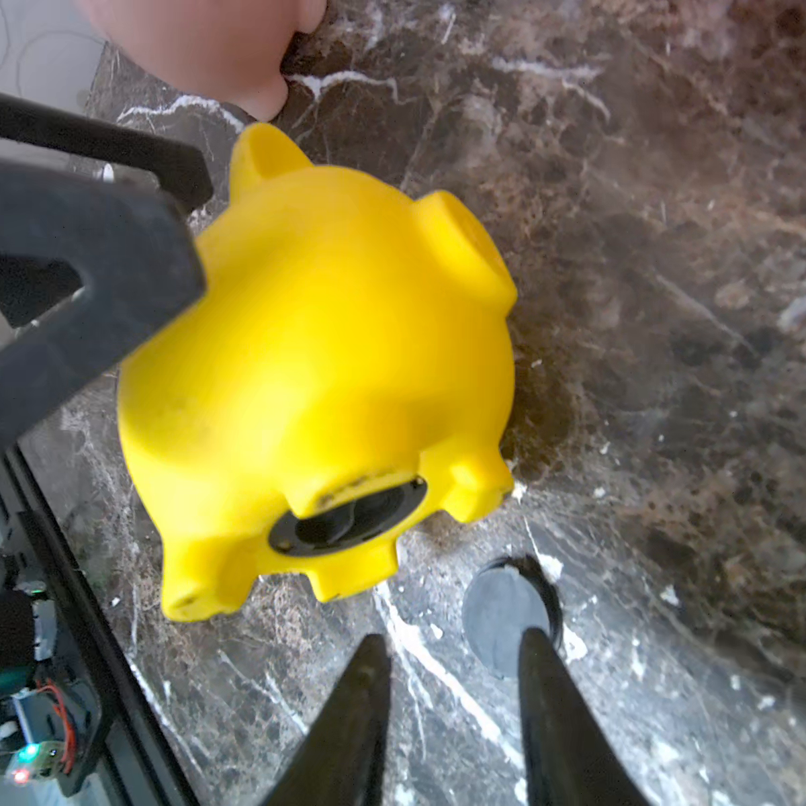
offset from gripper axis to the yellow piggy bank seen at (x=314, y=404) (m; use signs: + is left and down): (0.027, -0.049)
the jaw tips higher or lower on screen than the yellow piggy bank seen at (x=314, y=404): lower
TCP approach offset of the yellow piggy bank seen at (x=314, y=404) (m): 0.014
